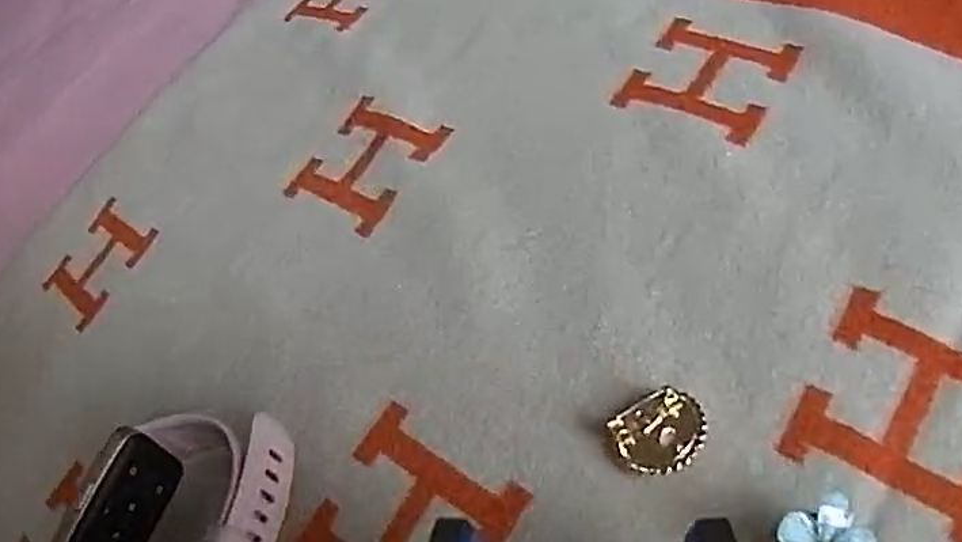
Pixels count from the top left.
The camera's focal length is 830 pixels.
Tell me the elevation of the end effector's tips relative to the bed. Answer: approx. 2.7 cm
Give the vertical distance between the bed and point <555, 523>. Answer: approx. 0.0 cm
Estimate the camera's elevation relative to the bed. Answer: approx. 15.0 cm
